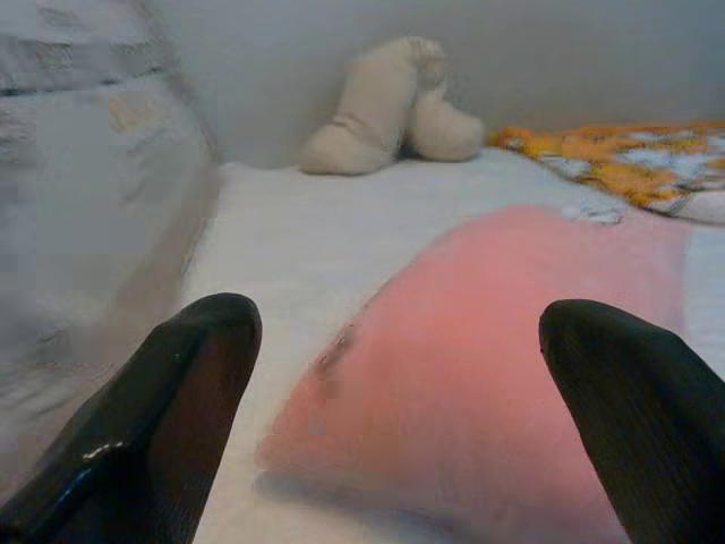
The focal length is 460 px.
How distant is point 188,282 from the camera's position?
627mm

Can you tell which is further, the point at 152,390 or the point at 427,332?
the point at 427,332

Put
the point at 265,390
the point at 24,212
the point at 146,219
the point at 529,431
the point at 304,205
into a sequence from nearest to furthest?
1. the point at 529,431
2. the point at 24,212
3. the point at 265,390
4. the point at 146,219
5. the point at 304,205

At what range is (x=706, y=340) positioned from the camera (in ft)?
1.52

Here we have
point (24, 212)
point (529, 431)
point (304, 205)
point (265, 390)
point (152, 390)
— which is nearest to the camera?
point (152, 390)

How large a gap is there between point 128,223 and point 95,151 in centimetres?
8.2

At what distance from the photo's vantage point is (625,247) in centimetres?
37.2

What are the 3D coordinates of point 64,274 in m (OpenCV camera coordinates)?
(-0.227, 0.002, 0.351)

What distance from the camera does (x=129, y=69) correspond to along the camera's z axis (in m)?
0.72

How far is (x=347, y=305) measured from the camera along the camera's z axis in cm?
55.0

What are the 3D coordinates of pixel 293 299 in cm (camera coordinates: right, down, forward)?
(-8.7, 3.4, 56.8)

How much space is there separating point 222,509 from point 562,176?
936 millimetres

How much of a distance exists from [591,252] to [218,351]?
333 millimetres

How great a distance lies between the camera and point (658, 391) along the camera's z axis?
6.6 centimetres

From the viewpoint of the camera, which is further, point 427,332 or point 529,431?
point 427,332

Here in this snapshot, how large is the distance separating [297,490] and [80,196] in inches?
12.79

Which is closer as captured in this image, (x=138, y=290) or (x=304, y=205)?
(x=138, y=290)

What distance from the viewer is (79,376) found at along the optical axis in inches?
12.69

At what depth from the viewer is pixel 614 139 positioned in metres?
1.22

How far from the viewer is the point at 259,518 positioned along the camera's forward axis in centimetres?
30.3

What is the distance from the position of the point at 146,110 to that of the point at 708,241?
86.1cm

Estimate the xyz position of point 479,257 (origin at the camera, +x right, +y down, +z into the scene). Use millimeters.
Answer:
(81, -10, 333)

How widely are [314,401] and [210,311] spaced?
21.2cm
